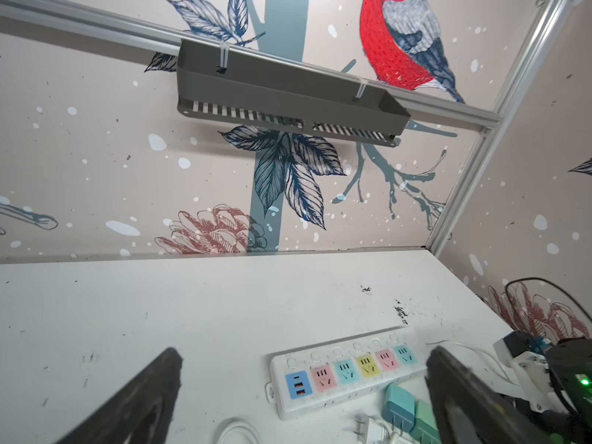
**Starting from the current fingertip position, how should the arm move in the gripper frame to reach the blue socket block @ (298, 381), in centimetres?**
0.4 centimeters left, 28.9 centimeters down, 17.1 centimeters forward

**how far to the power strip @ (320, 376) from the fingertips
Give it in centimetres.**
34.8 centimeters

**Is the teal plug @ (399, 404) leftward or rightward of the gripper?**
right

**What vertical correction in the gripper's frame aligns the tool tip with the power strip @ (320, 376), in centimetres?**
29.6 centimeters down

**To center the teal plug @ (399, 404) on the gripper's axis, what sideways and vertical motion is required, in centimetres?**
15.1 centimeters right, 32.4 centimeters down

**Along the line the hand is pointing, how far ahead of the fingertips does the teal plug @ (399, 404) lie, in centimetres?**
15.7 centimeters

